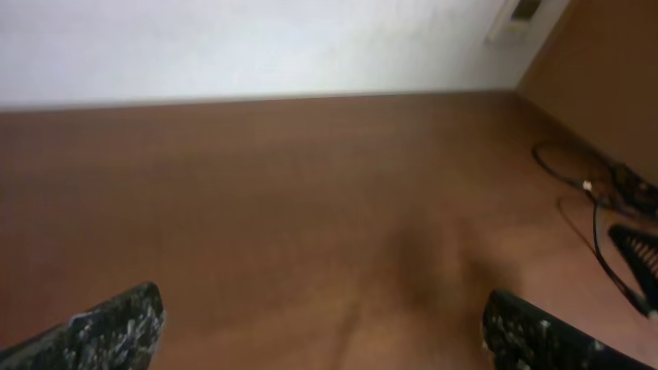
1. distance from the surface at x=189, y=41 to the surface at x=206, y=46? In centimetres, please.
Estimated: 2.8 cm.
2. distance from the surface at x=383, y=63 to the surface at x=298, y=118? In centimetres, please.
Estimated: 24.4 cm.
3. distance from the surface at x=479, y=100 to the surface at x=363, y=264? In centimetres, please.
Estimated: 67.0 cm.
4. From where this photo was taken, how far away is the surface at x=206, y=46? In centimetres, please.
Its depth is about 55.9 cm.
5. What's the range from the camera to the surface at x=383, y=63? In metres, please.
0.738 m, roughly.
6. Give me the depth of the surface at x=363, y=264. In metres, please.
Roughly 0.436 m.
